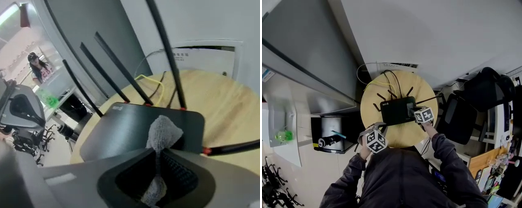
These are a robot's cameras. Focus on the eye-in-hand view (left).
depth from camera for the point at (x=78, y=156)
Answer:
0.281m
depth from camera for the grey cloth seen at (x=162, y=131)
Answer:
0.103m
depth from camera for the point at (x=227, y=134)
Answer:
0.101m
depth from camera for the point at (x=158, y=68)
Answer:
0.447m
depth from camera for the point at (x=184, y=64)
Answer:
0.295m
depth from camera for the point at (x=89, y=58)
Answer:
0.215m
